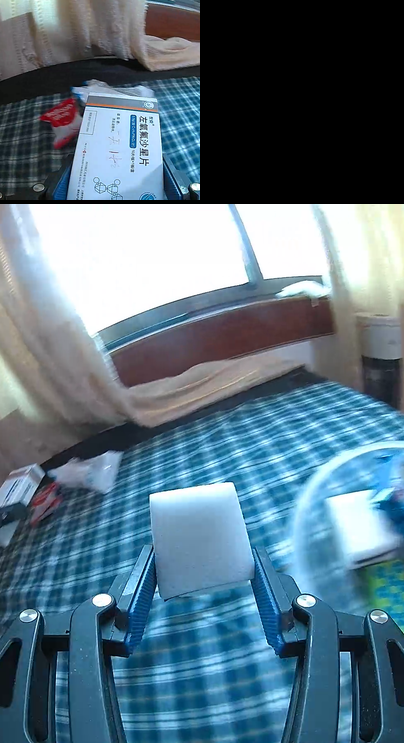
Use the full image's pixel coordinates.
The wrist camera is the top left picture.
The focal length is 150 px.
how far away is the spot at (x=3, y=153) from the white medicine box at pixel (x=117, y=153)
(Unit: meters) Answer: 0.214m
Which is further into the scene, the folded cloth at pixel (x=173, y=53) or the white medicine box at pixel (x=117, y=153)? Answer: The folded cloth
what depth is the spot at (x=197, y=166) at
(Unit: meters) Answer: 0.182m
Please tell me the depth of the spot at (x=148, y=192) as seen from the camera. (Unit: meters) Answer: 0.081m
